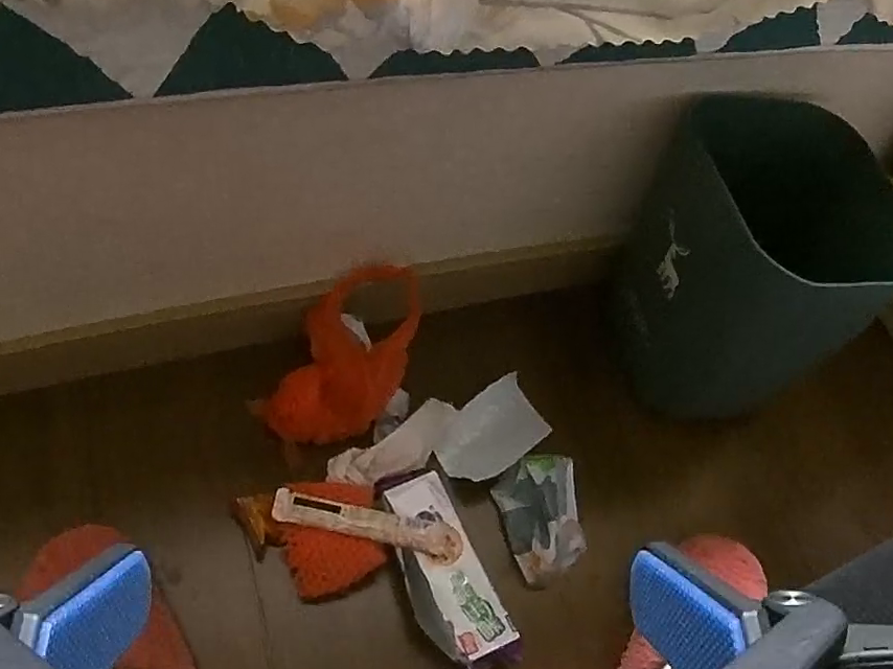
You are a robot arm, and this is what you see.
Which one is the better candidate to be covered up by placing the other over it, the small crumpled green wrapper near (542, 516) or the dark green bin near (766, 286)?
the small crumpled green wrapper
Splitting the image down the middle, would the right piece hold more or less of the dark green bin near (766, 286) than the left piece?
more
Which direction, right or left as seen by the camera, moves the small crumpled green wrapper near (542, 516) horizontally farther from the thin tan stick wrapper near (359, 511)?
right
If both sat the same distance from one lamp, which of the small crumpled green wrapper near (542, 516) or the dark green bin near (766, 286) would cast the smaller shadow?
the small crumpled green wrapper
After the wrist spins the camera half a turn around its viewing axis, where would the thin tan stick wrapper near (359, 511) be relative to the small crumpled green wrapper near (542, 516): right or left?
right
